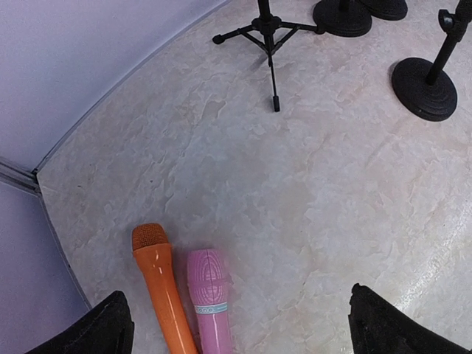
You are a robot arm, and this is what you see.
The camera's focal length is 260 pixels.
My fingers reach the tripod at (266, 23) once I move 41 millimeters to the right, 138 millimeters up and 307 millimeters forward.
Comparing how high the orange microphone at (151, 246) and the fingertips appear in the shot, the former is higher.
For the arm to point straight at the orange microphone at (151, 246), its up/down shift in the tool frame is 102 millimeters down.
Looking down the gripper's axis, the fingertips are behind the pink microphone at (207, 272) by 125 millimeters.
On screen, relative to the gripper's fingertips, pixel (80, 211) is higher.
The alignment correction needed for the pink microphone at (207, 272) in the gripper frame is 31 millimeters to the left and 114 millimeters down.
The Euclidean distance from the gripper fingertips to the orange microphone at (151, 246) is 205 millimeters.
